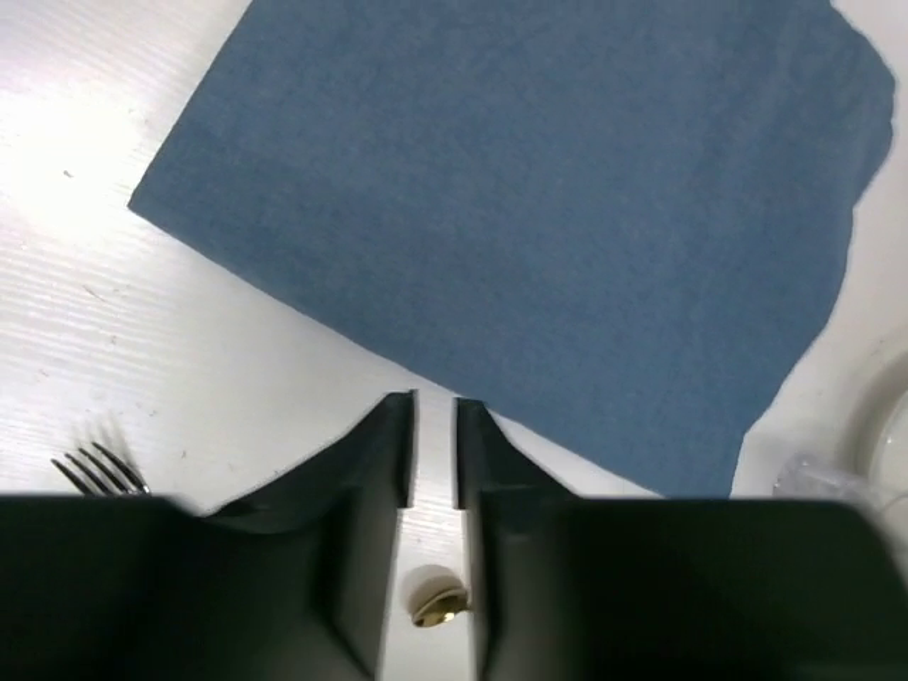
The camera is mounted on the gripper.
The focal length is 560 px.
forward reach from the jaw tips to the fork at (92, 475) (cm) ... 4.7
the fork at (92, 475) left/right of gripper ... left
tool tip to the cloth at (572, 209) (cm) ... 24.6
